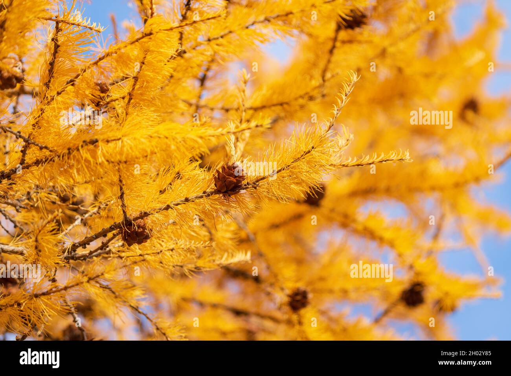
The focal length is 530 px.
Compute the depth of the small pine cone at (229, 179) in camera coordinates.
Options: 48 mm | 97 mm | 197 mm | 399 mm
399 mm
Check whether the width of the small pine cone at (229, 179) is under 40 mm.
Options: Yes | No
Yes
